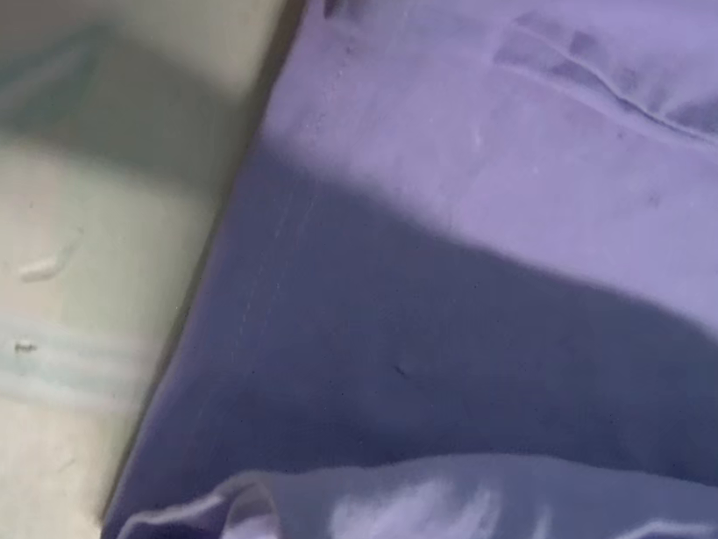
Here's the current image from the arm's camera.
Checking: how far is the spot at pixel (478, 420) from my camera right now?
7.2 in from the camera.

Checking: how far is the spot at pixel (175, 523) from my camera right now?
5.9 in from the camera.

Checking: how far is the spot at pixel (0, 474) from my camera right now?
5.3 in from the camera.

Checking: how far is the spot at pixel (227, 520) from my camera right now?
5.8 in from the camera.

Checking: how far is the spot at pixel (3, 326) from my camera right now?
4.9 in from the camera.

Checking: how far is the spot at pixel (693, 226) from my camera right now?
7.7 in from the camera.

